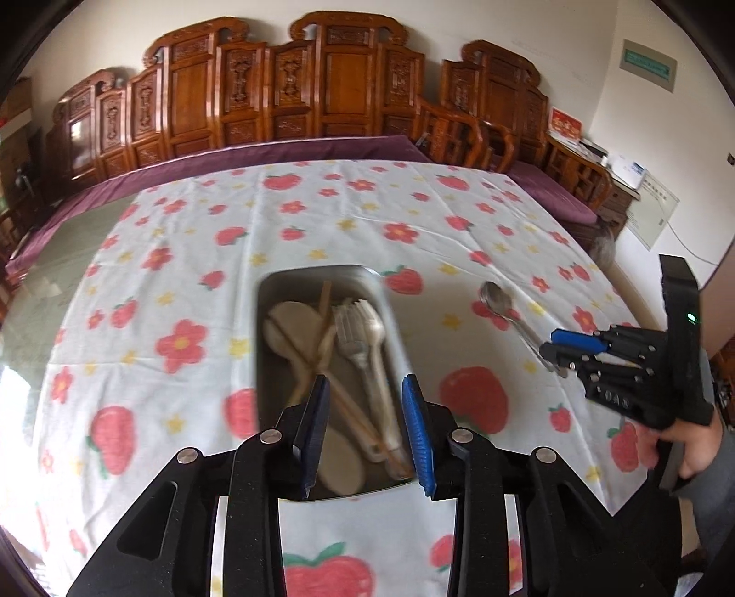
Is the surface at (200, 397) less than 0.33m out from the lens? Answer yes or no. Yes.
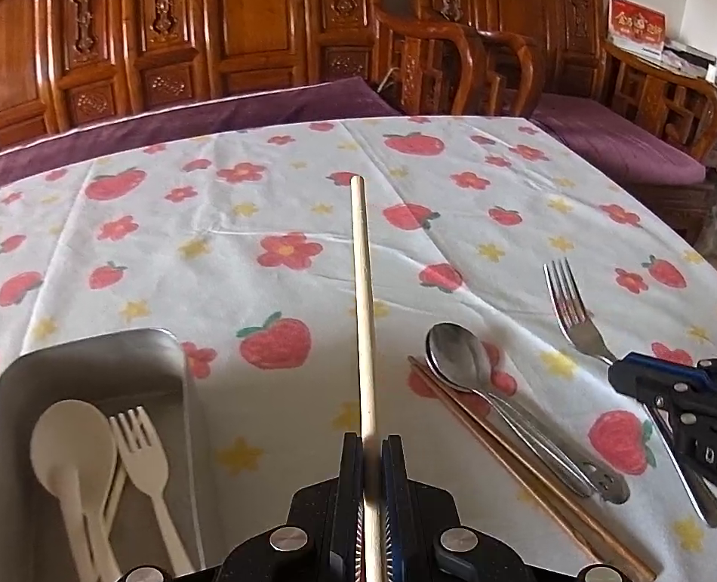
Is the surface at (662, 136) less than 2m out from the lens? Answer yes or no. Yes.
